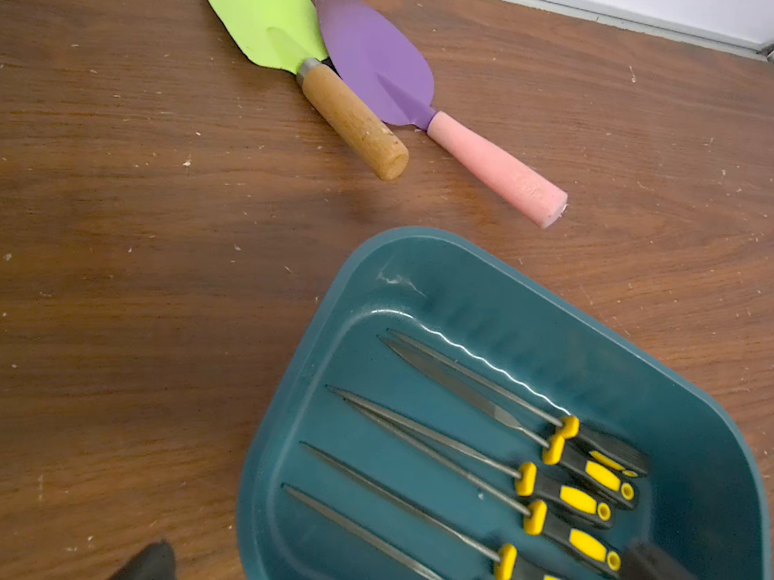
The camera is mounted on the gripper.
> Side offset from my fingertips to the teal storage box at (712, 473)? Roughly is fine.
That's 18 centimetres right.
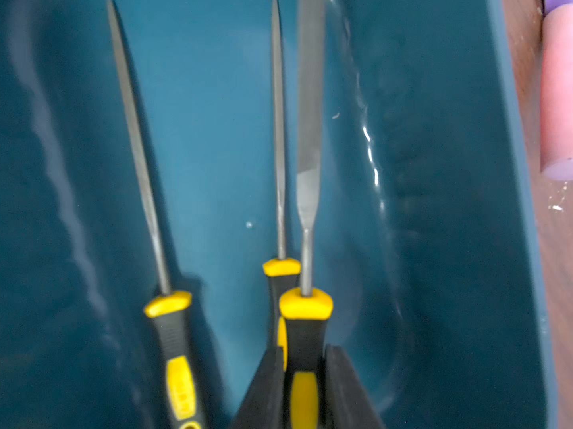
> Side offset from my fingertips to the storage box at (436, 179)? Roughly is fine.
That's 6 centimetres right.
